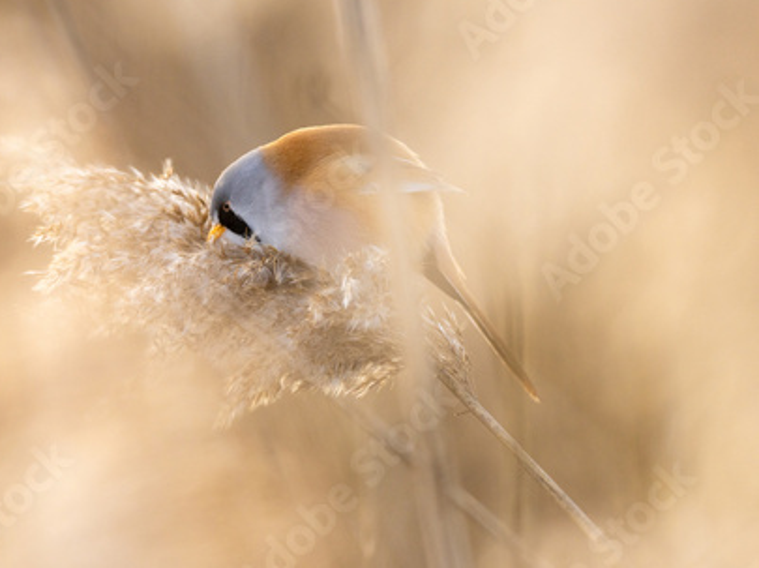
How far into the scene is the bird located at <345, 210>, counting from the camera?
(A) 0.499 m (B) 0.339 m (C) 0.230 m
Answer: B
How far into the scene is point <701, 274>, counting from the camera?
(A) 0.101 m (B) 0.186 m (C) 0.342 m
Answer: C
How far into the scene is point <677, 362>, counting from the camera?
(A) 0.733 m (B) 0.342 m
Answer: B
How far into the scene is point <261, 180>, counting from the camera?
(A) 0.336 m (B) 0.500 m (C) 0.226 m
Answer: A
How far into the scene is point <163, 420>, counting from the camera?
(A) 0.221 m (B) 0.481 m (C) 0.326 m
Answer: C
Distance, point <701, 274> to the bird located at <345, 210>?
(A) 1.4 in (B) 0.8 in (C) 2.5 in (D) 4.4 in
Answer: D
